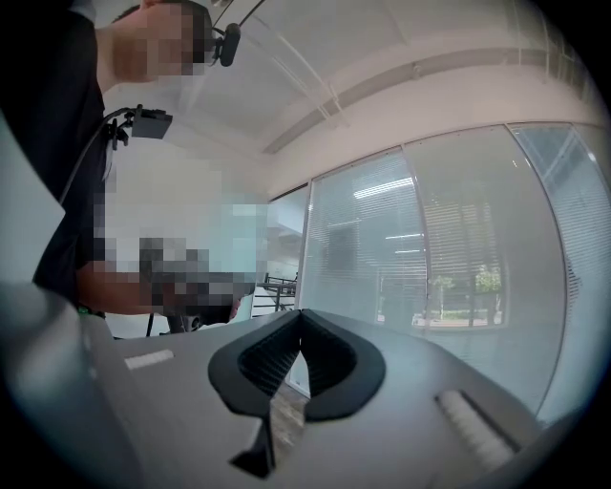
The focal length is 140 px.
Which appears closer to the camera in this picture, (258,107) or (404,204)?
(404,204)

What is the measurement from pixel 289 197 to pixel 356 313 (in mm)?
1611

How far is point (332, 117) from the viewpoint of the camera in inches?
66.75

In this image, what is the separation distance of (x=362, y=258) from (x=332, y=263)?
0.251 meters

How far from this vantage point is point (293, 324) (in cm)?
9.1

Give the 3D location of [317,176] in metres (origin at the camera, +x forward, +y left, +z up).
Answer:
(1.563, -0.181, 0.719)

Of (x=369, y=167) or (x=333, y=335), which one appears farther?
(x=369, y=167)

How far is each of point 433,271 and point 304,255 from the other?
3.396ft

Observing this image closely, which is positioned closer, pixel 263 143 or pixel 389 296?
pixel 389 296

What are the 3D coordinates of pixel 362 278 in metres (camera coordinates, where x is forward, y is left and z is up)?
(0.974, -0.435, -0.278)

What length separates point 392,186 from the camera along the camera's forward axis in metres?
0.984

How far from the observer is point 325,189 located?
1.452 m

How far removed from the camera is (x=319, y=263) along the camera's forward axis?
125.3cm

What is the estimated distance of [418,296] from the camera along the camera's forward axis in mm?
701

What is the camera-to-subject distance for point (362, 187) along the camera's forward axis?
1165 millimetres

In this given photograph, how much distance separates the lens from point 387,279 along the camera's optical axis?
861 millimetres

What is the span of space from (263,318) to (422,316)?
1013mm
